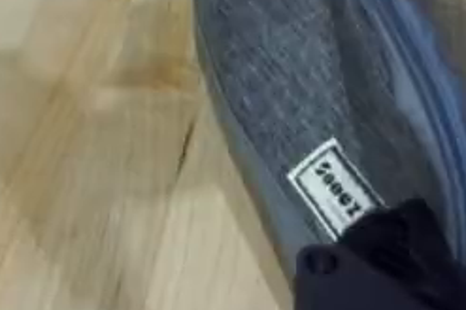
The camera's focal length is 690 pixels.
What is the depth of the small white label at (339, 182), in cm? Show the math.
Physical size: about 2.0 cm
Edge pixels: (308, 206), (356, 170)
Size in pixels = sqrt((356 - 308)^2 + (206 - 170)^2) = 60 px
Depth = focal length * physical size / size in pixels = 690 * 2.0 / 60 = 23.0 cm
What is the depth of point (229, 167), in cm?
28.2
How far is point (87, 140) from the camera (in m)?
0.29
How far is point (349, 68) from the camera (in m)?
0.22
